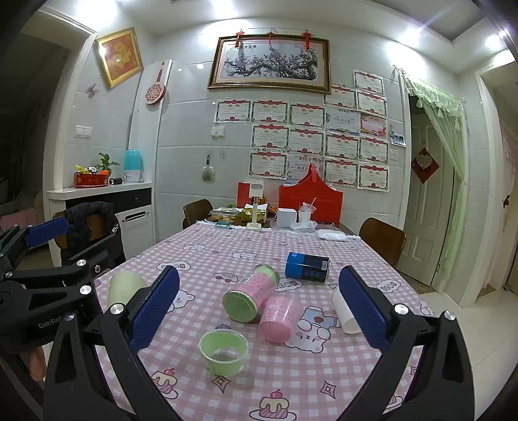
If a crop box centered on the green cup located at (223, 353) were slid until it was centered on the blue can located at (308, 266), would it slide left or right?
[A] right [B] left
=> [A]
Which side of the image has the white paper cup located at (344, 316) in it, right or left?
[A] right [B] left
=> [A]
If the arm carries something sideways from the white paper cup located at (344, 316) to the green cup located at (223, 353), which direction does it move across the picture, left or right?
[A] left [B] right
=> [A]
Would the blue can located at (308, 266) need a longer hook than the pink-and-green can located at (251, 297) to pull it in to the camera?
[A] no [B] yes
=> [B]
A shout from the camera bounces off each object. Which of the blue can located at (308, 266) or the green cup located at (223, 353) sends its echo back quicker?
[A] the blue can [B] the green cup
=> [B]
